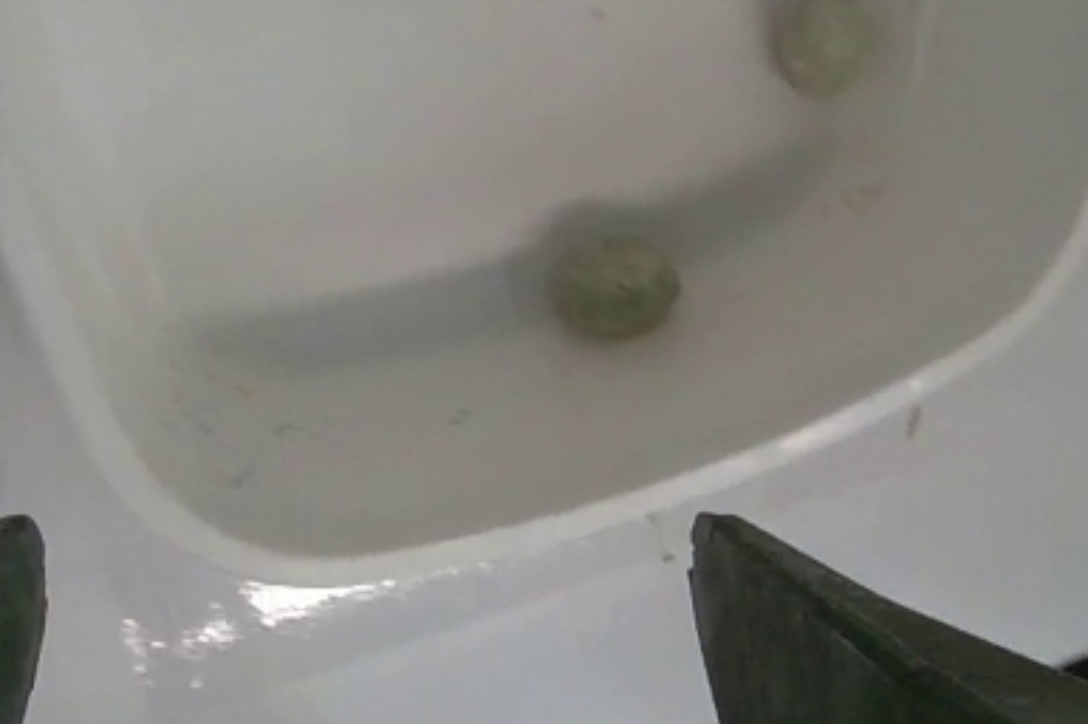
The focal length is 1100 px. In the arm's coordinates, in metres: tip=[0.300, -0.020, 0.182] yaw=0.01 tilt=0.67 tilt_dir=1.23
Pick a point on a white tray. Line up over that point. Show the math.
White tray: at (368, 7)
Going straight down, the gripper lands at: (214, 328)
Gap right in the image ≈ 0.045 m
Gap up in the image ≈ 0.086 m
Image right, in the arm's axes = (cos(yaw), sin(yaw)) = (cos(0.01), sin(0.01)) = (1.000, 0.010)
Image up, in the arm's axes = (-sin(yaw), cos(yaw)) = (-0.010, 1.000)
Move = gap right * image right + gap up * image up = 0.045 * (1.000, 0.010) + 0.086 * (-0.010, 1.000) = (0.044, 0.086) m
Target = tip + move = (0.300, -0.020) + (0.044, 0.086) = (0.344, 0.066) m
Length of the move = sqrt(0.044^2 + 0.086^2) = 0.097 m
Lined up already (within 0.02 m)? 0.097 >= 0.02, so no
